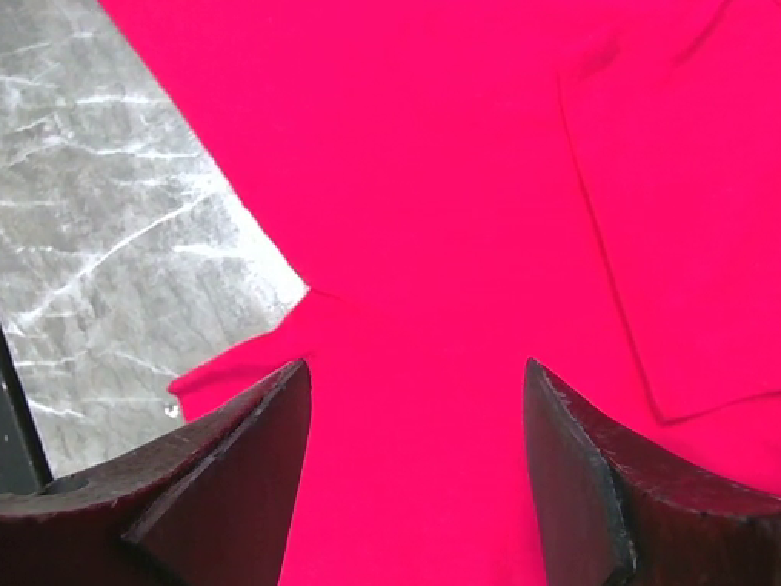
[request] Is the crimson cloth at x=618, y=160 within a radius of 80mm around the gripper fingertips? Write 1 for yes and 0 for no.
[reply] 0
